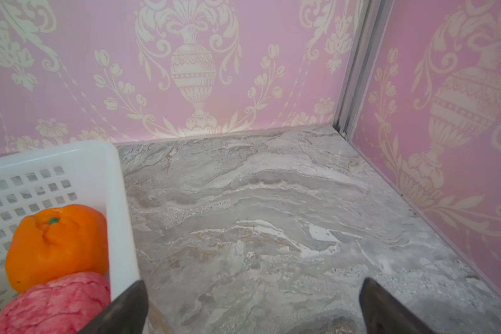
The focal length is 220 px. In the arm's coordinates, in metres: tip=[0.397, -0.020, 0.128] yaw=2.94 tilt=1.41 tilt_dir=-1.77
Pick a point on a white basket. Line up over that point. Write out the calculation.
White basket: pixel (3, 189)
Spot straight below the gripper: below the picture
Offset right in the picture ~ -0.222 m
Offset up in the picture ~ 0.101 m
Picture right, in the arm's axes = (cos(yaw), sin(yaw)) = (cos(2.94), sin(2.94)) = (-0.980, 0.200)
Picture up, in the arm's axes = (-sin(yaw), cos(yaw)) = (-0.200, -0.980)
Move = offset right * picture right + offset up * picture up = -0.222 * (-0.980, 0.200) + 0.101 * (-0.200, -0.980) = (0.197, -0.143) m
Target = tip + move = (0.397, -0.020) + (0.197, -0.143) = (0.594, -0.163) m
Length of the move = sqrt(0.197**2 + (-0.143)**2) = 0.243 m
Lined up before the move (within 0.02 m)? 0.243 >= 0.02, so no
